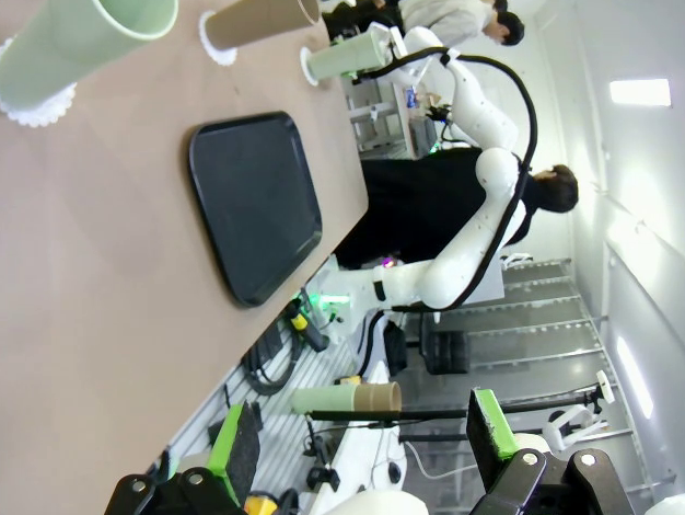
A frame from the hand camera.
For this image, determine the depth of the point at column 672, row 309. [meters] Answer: About 2.3 m
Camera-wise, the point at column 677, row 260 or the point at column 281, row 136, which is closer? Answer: The point at column 281, row 136
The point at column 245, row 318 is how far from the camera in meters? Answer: About 0.5 m
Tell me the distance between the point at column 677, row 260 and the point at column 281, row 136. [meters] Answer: About 3.1 m
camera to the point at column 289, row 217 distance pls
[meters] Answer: About 0.7 m
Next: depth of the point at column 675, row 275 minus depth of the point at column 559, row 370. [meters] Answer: About -1.2 m
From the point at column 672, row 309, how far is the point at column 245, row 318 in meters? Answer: About 3.2 m
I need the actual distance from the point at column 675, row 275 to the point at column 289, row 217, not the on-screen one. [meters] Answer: About 3.1 m
